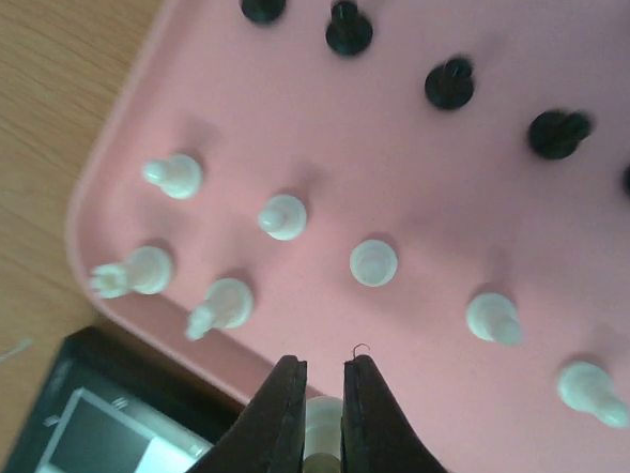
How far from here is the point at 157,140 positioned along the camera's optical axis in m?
0.155

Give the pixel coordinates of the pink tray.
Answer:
(441,199)

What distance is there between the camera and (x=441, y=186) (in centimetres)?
14.0

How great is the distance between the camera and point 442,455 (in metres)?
0.146

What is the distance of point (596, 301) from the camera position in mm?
134

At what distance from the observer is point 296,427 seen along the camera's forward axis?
0.240 ft

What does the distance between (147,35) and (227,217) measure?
0.075 meters

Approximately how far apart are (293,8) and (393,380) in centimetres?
13.4

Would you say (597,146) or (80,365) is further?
(80,365)

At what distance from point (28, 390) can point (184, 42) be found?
0.153 m

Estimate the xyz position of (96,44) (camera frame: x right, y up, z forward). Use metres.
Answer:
(-0.083, 0.073, 0.159)

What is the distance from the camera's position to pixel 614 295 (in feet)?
0.438

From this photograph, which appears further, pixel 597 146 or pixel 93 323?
pixel 93 323

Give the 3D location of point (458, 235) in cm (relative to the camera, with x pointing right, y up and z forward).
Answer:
(4.8, 0.0, 14.0)

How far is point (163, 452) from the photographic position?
0.149m

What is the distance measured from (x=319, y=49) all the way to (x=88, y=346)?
0.135 metres

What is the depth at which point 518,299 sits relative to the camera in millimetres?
138
